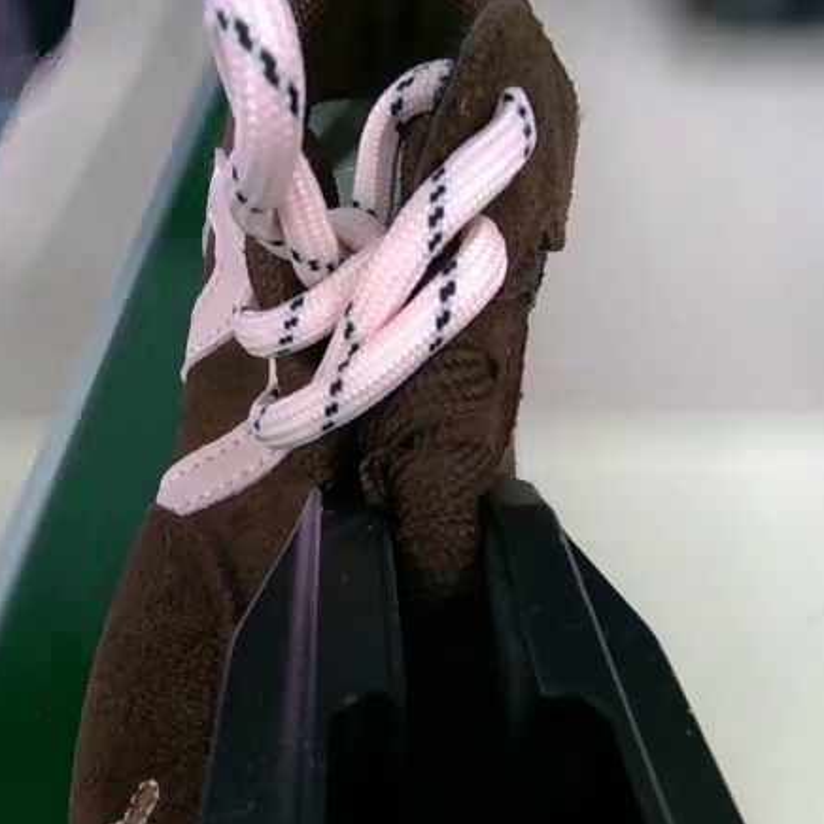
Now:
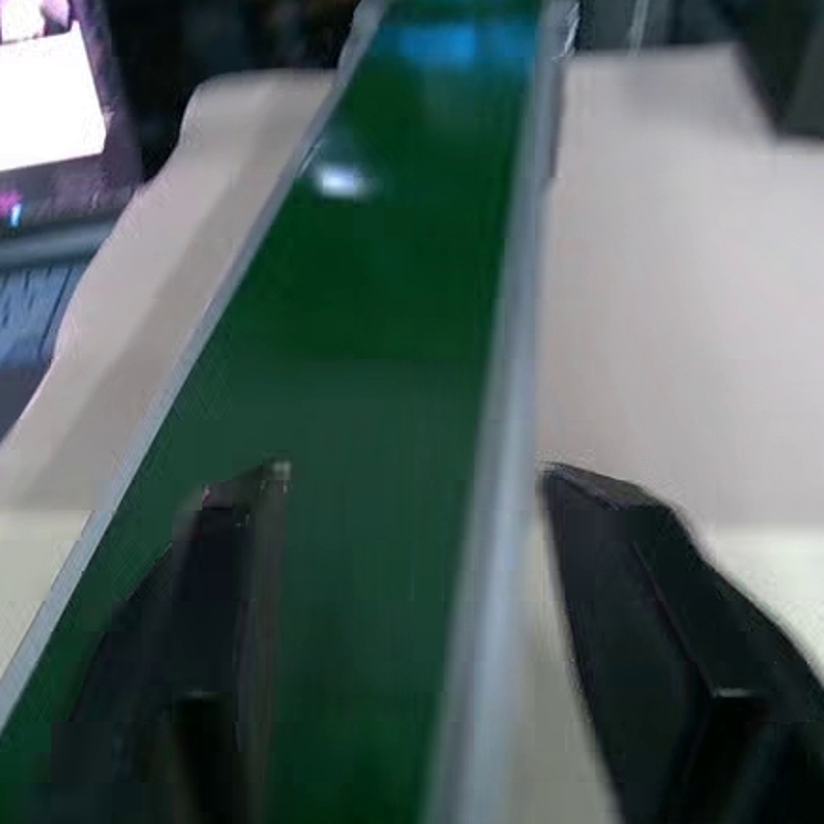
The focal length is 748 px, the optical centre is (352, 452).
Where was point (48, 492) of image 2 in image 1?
out of view
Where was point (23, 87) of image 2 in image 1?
out of view
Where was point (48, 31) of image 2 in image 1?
out of view
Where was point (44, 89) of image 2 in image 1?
out of view
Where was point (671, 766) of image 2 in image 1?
on the gripper
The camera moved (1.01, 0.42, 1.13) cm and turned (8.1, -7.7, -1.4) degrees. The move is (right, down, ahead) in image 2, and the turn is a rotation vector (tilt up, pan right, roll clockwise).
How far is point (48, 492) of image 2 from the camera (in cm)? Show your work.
In image 1: out of view, so can't triangulate
Depth by eye ≈ 24.1 cm
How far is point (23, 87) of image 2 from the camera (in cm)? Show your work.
In image 1: out of view, so can't triangulate
Depth by eye ≈ 44.0 cm
